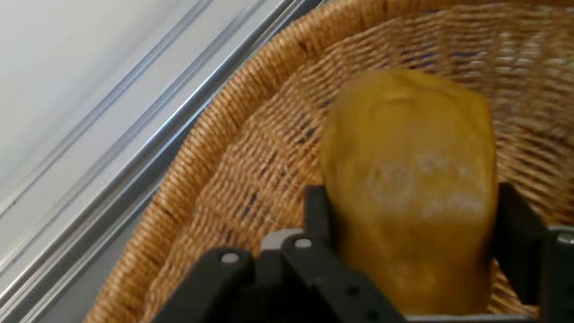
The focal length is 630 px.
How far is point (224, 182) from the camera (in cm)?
29.1
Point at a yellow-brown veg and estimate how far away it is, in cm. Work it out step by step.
Location: (410, 177)
Edges: (326, 191), (497, 191)
Size in the image = 497 − 326 = 171 px
Real size ≈ 4.4 cm
Distance = focal length × real size / size in the image = 630 × 4.4 / 171 = 16.2 cm
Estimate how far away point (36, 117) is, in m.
0.415
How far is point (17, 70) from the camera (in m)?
0.387
